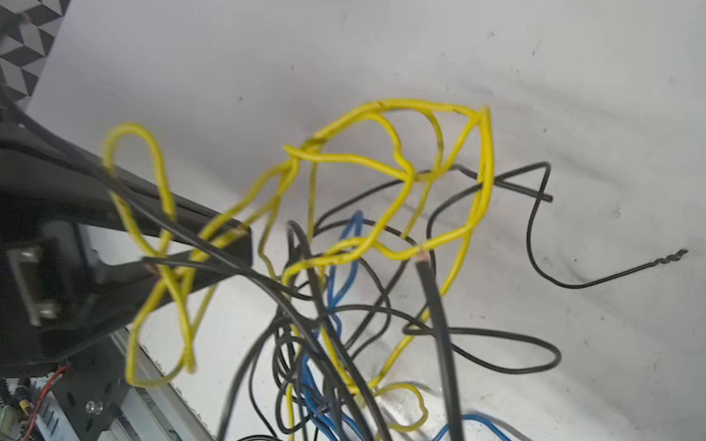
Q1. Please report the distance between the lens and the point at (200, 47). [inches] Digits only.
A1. 16.4

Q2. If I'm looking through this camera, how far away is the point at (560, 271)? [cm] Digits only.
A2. 19.1

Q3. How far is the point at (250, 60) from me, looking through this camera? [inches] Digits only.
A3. 14.7

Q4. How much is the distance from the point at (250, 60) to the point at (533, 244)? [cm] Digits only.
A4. 27.8

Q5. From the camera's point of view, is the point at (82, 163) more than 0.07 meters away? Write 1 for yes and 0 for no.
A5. 1

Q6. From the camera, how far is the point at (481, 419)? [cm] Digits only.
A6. 19.2

